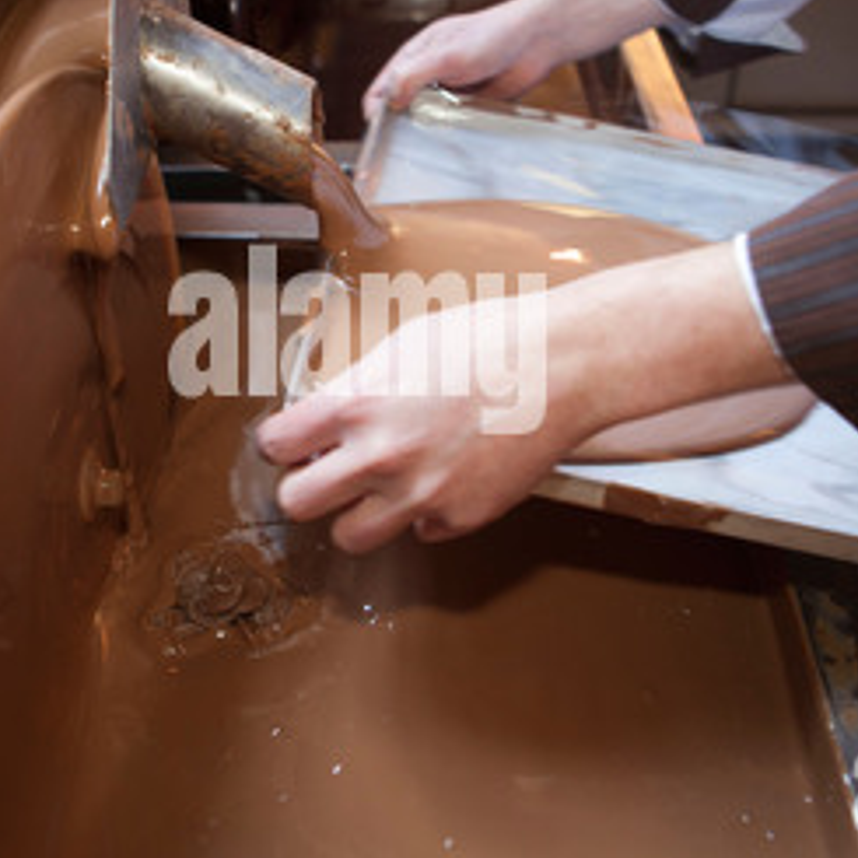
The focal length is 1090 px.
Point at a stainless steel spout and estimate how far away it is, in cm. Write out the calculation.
Location: (229, 103)
Endpoints: (141, 33), (309, 169)
Size in pixels = √((309 - 141)² + (169 - 33)²) = 216 px
Real size ≈ 10.0 cm
Distance from the camera = focal length × real size / size in pixels = 1090 × 10.0 / 216 = 50.5 cm
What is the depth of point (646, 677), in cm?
48.9
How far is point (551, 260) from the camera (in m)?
0.628
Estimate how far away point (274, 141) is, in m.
0.512
